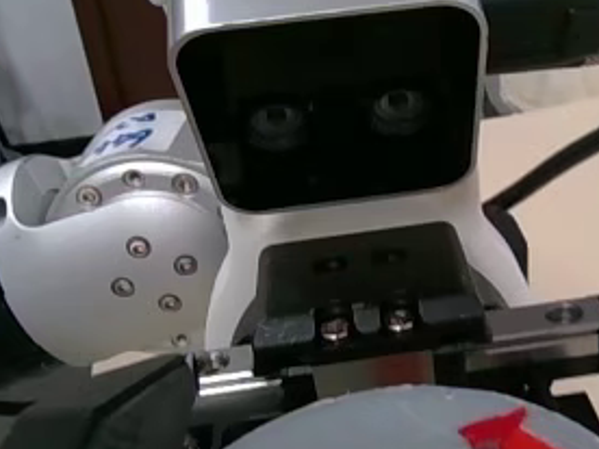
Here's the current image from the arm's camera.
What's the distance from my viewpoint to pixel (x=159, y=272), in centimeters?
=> Approximately 22 centimetres
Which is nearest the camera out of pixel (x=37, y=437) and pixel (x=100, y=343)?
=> Pixel (x=37, y=437)
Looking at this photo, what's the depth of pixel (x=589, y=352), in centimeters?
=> Approximately 13 centimetres
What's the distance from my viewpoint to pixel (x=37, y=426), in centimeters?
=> Approximately 7 centimetres
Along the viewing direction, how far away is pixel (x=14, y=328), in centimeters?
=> Approximately 23 centimetres
